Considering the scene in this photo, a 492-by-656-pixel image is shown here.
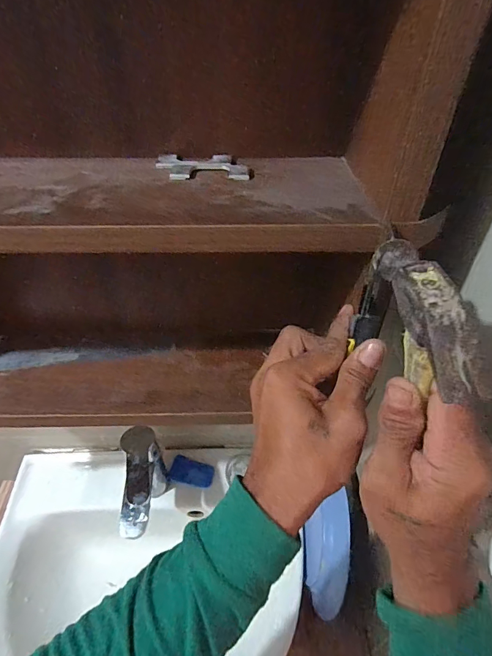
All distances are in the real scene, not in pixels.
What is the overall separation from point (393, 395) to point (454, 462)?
4.9 cm

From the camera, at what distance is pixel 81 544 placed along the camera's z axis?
0.655 m

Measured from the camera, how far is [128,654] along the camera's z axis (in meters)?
0.236

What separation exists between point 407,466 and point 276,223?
178 mm

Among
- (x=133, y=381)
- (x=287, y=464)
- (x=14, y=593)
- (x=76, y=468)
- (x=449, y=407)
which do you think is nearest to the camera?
(x=449, y=407)

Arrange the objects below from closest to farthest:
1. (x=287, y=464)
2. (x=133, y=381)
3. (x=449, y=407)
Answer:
(x=449, y=407) < (x=287, y=464) < (x=133, y=381)

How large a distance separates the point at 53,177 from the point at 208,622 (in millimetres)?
339

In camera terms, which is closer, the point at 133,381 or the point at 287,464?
the point at 287,464

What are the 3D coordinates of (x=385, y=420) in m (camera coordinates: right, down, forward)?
(0.089, 0.059, 0.251)

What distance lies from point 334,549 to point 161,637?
1.185ft

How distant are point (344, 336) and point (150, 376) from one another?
0.231 meters

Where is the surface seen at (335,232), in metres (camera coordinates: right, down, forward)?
(0.060, -0.065, 0.265)

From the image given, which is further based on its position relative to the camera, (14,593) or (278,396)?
(14,593)

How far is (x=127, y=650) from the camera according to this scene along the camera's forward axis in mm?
237

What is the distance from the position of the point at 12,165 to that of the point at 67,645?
357 millimetres

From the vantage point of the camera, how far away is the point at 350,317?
0.316 m

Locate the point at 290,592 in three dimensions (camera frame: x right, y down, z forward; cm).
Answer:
(6.3, 37.2, 55.4)

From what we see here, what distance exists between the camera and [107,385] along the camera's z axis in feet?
1.392

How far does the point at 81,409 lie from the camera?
0.399 metres

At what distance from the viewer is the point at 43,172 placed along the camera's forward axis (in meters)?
0.323

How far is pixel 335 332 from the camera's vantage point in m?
0.310

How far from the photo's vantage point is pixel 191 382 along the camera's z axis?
431 millimetres

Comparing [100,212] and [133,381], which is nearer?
[100,212]
